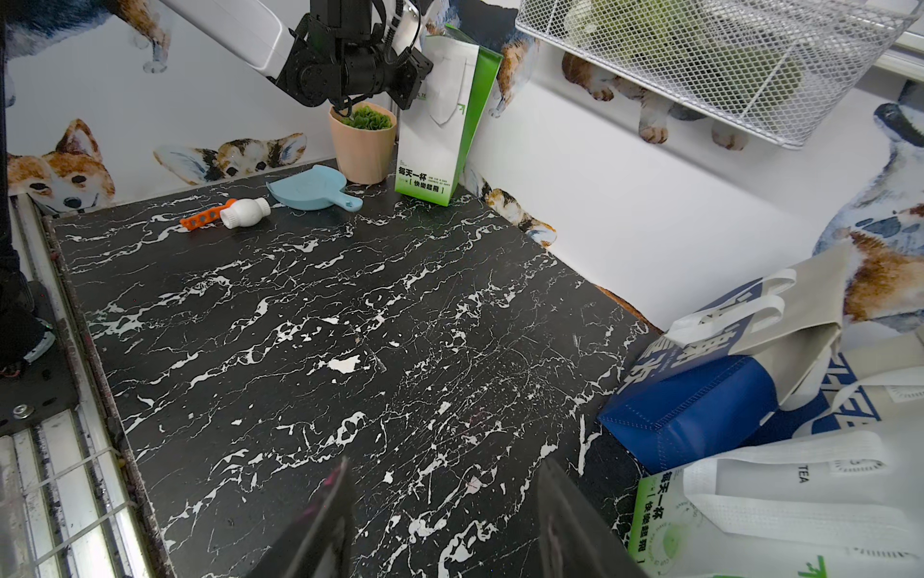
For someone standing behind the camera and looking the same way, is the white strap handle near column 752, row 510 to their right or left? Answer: right
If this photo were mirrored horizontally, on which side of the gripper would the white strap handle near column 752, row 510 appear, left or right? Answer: left
